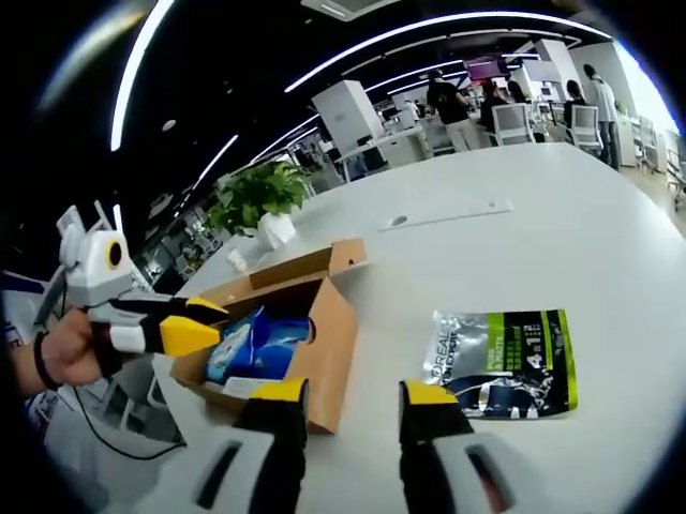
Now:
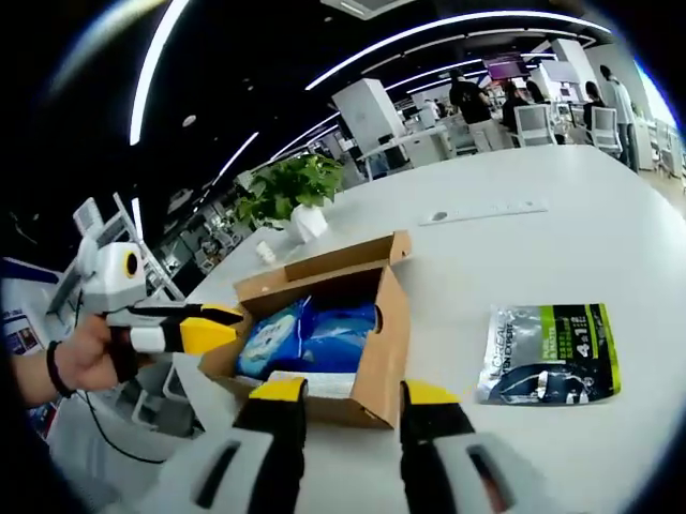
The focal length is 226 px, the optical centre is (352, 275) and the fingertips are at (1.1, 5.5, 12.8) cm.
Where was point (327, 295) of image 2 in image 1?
[279, 304]
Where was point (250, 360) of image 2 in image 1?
[215, 366]
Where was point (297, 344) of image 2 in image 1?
[249, 352]
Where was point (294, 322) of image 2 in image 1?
[248, 331]
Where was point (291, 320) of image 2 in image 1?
[247, 329]
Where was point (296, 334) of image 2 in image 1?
[249, 343]
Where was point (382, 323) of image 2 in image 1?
[315, 334]
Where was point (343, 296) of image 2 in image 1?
[292, 305]
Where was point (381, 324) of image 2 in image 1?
[314, 335]
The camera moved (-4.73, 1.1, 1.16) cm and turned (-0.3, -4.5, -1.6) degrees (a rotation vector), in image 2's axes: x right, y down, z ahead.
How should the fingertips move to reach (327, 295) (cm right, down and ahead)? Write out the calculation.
In image 1: (279, 304)
Lens distortion: too large to triangulate
Depth by eye ~ 29.8 cm
Right of the camera = (x - centre x) * depth / focal length = (327 - 352) * 29.8 / 226 = -3.3 cm
Down from the camera = (y - centre y) * depth / focal length = (295 - 275) * 29.8 / 226 = 2.6 cm
Offset = (right, down, depth) - fingertips = (-3.3, 2.6, 29.8) - (1.1, 5.5, 12.8) = (-4.4, -2.9, 17.0) cm
Between the fingers? no
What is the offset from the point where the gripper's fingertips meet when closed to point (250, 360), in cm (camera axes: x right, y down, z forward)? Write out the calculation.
In image 1: (215, 366)
Lens distortion: too large to triangulate
Depth by eye ~ 30.3 cm
Right of the camera ~ -15.7 cm
Down from the camera ~ 13.0 cm
Offset = (right, down, depth) - fingertips = (-15.7, 13.0, 30.3) - (1.1, 5.5, 12.8) = (-16.8, 7.5, 17.5) cm
Between the fingers? no
